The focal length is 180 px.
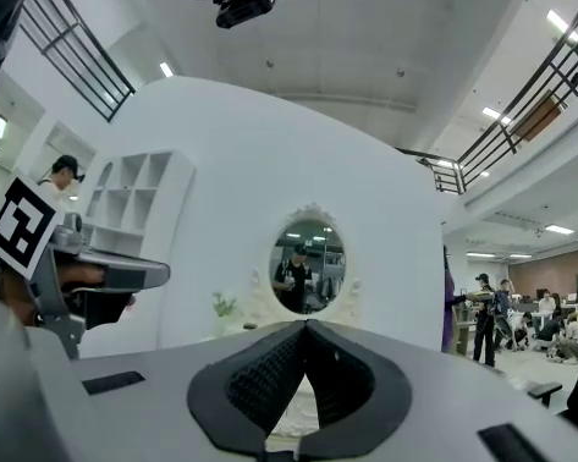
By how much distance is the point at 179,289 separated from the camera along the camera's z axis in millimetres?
1101

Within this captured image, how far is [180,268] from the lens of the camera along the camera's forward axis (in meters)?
1.144

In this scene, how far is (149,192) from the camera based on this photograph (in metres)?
1.123

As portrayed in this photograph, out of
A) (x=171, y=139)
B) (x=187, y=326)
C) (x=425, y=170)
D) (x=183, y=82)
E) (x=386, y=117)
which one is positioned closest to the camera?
(x=187, y=326)

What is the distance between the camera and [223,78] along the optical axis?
14.044 feet

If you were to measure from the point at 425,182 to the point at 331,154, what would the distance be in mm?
732

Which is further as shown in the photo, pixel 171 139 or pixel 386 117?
pixel 386 117

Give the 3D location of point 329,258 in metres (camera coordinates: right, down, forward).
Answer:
(0.238, 0.163, 1.069)

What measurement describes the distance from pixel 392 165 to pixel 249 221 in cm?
109.1

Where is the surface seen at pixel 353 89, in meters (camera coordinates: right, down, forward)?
(1.661, -3.755, 4.018)

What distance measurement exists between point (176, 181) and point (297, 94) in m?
4.981

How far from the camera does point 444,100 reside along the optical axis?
2.878m

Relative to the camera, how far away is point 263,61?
3.722m

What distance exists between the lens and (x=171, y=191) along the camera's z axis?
47.49 inches

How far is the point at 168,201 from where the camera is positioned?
1.183 m

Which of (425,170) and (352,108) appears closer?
(425,170)

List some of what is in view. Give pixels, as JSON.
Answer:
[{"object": "mirror", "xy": [308, 267]}]

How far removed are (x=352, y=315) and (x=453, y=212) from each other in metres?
3.218
